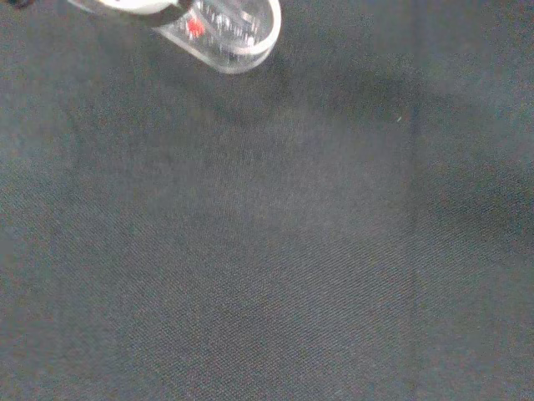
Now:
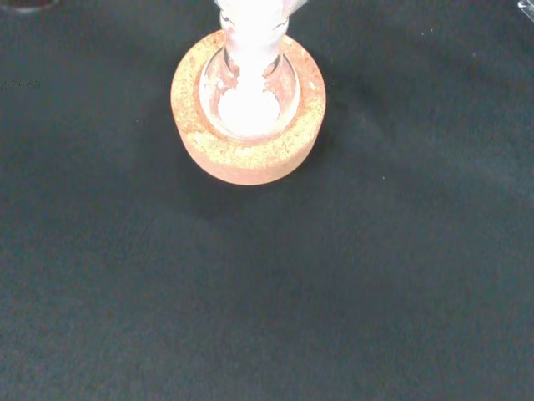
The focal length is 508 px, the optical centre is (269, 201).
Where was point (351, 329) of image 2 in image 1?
out of view
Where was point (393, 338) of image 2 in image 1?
out of view
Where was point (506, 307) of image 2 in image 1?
[65, 386]
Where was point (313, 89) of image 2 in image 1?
out of view
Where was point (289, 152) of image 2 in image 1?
out of view
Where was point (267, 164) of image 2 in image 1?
out of view
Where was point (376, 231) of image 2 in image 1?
out of view
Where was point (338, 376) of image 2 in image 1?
out of view
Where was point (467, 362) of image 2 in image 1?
out of view
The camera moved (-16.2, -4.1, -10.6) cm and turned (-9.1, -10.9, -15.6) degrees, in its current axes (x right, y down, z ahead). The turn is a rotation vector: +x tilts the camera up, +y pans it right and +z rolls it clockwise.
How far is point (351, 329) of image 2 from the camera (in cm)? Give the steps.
Same point in image 1: out of view, so can't triangulate
Estimated depth ≈ 26.3 cm
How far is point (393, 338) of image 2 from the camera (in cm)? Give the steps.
Same point in image 1: out of view, so can't triangulate
Estimated depth ≈ 26.3 cm
